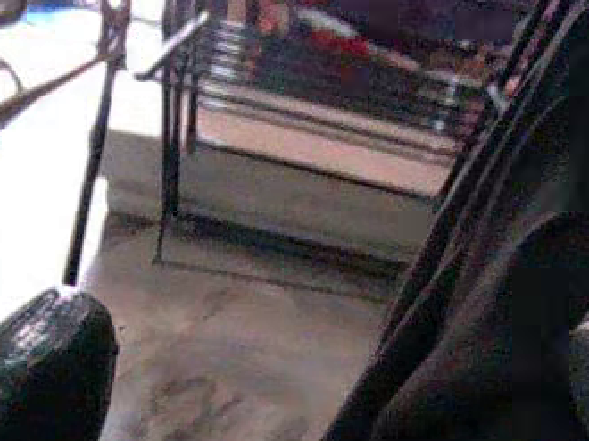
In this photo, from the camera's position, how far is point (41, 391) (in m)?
0.07

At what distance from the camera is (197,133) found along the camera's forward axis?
1398 millimetres

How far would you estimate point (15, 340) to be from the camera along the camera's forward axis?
0.258 feet

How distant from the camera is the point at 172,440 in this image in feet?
3.37

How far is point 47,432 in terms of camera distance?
0.07 m

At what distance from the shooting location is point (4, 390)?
0.225 feet

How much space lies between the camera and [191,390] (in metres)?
1.13
